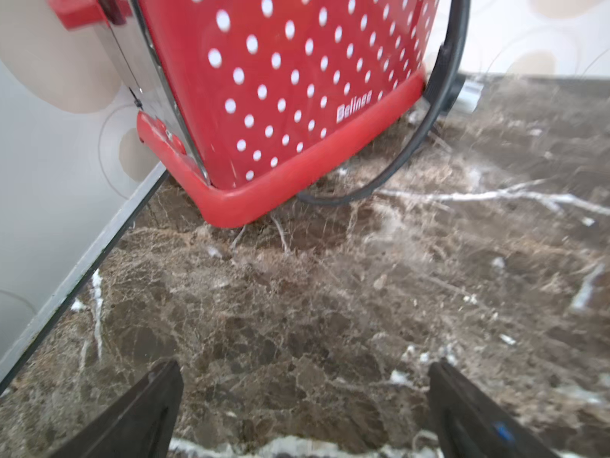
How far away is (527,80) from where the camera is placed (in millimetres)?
308

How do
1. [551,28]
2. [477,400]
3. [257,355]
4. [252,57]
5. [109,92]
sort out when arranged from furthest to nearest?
[551,28] > [109,92] > [257,355] > [252,57] > [477,400]

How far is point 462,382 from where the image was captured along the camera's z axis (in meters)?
0.080

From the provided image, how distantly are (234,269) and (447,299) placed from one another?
14.7 centimetres

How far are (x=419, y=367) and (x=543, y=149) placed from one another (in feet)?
0.759

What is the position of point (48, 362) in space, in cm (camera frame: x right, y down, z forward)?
(-16.4, 7.9, 16.1)

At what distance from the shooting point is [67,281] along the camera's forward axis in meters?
0.242

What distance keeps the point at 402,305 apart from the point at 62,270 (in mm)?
298

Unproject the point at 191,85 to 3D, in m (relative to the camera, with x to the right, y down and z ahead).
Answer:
(-0.056, -0.066, 0.125)

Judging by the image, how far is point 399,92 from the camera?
244 millimetres

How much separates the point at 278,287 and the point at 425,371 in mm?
100

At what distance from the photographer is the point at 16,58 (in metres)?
0.190

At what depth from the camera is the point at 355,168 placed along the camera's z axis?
241 mm

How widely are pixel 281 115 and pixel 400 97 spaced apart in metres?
0.144

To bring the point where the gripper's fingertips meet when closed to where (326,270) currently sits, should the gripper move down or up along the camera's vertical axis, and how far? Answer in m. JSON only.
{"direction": "up", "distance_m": 0.022}

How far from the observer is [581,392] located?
0.441 feet

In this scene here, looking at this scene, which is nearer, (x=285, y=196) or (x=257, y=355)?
(x=257, y=355)

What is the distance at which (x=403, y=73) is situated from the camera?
235 millimetres

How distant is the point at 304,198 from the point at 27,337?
24.1 centimetres

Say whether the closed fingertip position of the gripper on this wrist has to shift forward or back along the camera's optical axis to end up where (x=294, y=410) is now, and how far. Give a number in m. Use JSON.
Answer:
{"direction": "forward", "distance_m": 0.043}

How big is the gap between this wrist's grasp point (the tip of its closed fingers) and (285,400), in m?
0.060

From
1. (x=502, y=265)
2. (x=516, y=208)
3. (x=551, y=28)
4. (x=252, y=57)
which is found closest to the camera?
(x=252, y=57)

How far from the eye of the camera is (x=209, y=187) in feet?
0.597

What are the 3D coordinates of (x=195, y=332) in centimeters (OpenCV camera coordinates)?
(-7.1, 6.3, 16.6)

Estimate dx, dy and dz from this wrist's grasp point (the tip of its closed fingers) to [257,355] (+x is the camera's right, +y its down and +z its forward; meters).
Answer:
(-0.028, 0.022, 0.060)

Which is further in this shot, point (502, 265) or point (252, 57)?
point (502, 265)

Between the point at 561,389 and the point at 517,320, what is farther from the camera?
the point at 517,320
